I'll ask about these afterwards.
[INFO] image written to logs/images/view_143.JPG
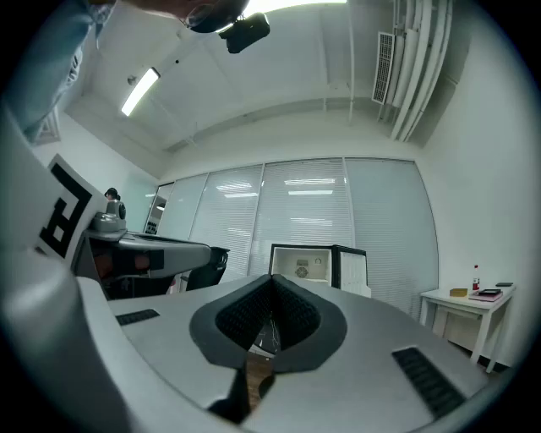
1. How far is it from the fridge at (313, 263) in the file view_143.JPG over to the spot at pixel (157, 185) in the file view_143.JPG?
about 397 centimetres
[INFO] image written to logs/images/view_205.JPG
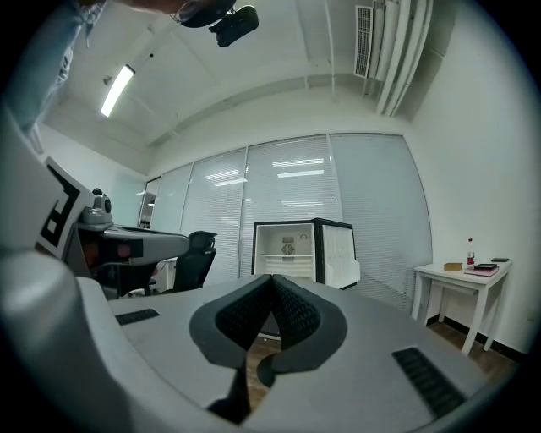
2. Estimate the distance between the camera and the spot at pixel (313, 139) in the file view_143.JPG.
about 153 centimetres
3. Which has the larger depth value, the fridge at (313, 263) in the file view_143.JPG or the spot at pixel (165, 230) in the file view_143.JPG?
the spot at pixel (165, 230) in the file view_143.JPG
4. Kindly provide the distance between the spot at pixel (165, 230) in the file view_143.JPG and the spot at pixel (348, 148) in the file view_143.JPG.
about 337 centimetres
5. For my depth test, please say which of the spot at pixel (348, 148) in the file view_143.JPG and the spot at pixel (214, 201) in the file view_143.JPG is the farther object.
the spot at pixel (214, 201) in the file view_143.JPG
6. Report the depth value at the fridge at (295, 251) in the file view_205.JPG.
about 97 centimetres
